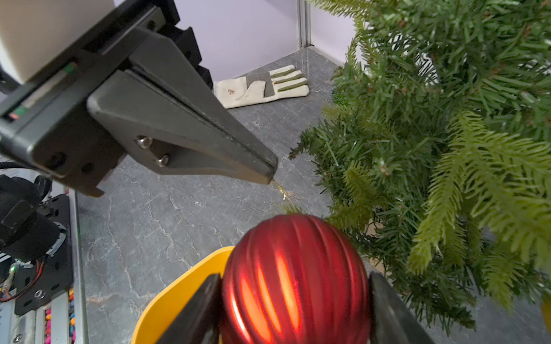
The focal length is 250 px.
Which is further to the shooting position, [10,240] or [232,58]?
[232,58]

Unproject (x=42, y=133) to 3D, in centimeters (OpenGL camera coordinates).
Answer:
(-8.0, 1.3, -9.0)

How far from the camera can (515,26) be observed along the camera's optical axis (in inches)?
4.82

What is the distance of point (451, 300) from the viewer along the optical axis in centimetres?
16.4

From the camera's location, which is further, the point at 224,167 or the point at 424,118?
the point at 424,118

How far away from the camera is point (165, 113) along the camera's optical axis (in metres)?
0.104

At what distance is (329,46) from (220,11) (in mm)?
335

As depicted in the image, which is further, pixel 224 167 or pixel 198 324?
pixel 224 167

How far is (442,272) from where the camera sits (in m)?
0.168

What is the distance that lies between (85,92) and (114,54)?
0.021 m

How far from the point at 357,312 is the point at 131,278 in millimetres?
436

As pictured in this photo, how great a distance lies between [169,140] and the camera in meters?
0.109

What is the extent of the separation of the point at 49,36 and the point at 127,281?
0.407m

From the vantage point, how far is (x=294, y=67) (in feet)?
2.407

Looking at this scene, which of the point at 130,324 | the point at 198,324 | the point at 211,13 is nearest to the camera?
the point at 198,324

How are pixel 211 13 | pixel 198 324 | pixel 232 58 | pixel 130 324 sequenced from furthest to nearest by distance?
pixel 232 58 → pixel 211 13 → pixel 130 324 → pixel 198 324

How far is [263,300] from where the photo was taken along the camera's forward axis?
0.076 meters

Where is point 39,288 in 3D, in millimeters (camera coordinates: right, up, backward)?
(-360, -164, -419)

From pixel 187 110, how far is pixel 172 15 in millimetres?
62

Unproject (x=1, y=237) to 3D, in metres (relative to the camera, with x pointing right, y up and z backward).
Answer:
(-0.368, -0.080, -0.367)

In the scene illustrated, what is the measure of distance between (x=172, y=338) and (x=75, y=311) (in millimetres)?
448

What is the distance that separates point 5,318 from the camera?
406 mm

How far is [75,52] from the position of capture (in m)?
0.104
